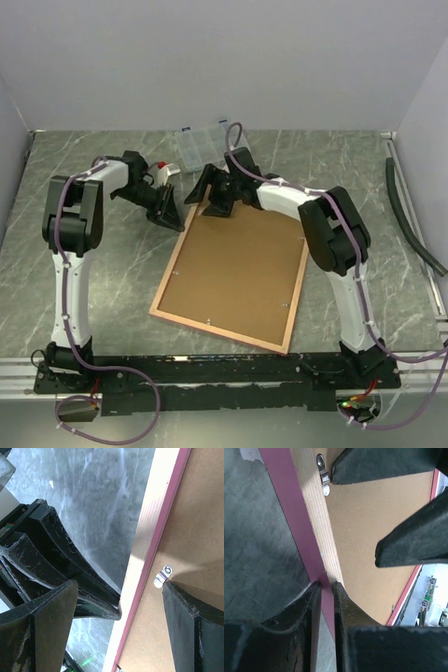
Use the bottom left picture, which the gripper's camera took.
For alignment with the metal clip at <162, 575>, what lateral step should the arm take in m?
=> right 0.031 meters
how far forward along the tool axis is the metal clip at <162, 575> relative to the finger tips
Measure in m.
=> approx. 0.008 meters
